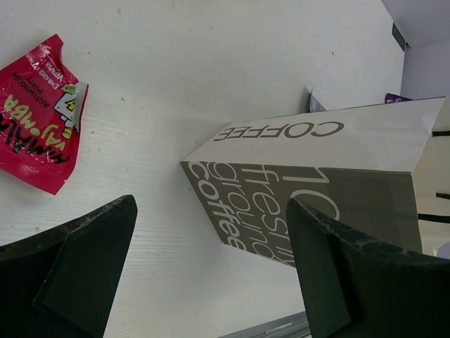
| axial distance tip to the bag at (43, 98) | 9.5 cm |
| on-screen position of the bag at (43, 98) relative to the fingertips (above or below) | Above |
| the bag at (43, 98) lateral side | Left |
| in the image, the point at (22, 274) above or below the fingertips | Below |
